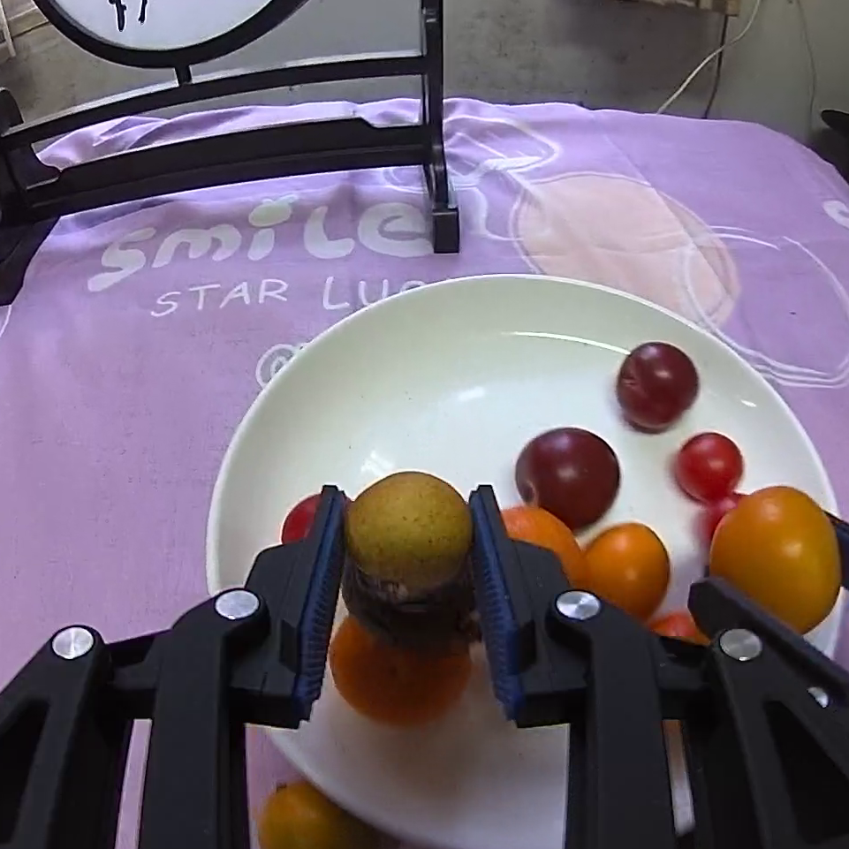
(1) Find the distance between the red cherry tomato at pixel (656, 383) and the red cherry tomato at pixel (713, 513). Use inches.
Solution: 2.4 in
